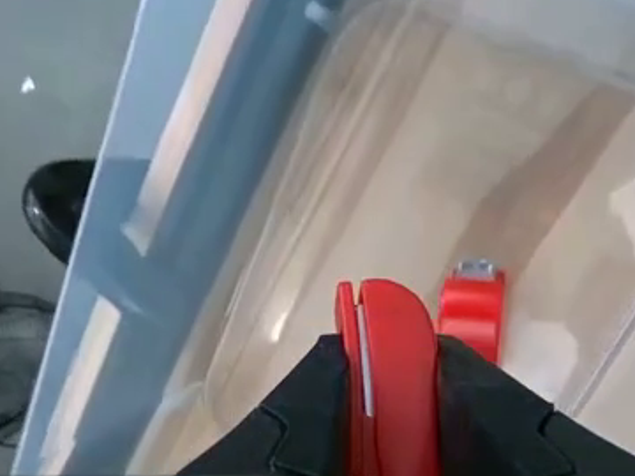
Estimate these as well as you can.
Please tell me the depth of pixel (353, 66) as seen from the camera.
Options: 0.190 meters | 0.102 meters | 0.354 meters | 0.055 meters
0.190 meters
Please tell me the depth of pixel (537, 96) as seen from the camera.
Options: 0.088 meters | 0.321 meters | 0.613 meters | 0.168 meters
0.168 meters
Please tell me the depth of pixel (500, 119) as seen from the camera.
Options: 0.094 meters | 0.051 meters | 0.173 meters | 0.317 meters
0.173 meters
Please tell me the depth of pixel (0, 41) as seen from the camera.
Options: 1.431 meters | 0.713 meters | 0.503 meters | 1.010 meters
1.431 meters
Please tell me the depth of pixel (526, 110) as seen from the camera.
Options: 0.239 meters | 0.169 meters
0.169 meters
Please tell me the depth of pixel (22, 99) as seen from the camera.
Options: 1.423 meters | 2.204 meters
1.423 meters
